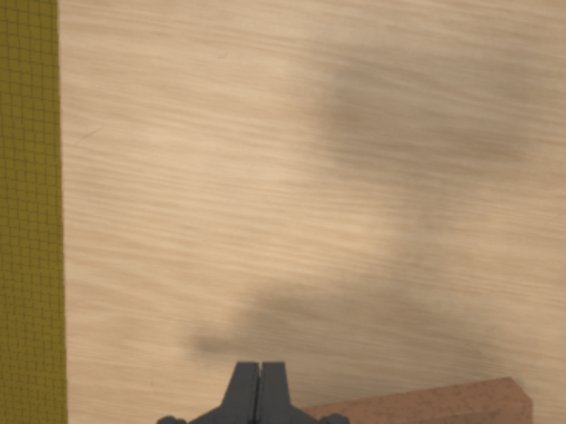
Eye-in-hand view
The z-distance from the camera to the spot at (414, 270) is 17.7 cm.
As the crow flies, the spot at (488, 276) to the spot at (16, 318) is 107.8 cm.
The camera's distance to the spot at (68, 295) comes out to 18.5 cm.
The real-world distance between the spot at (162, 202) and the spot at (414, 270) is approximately 11.7 cm.
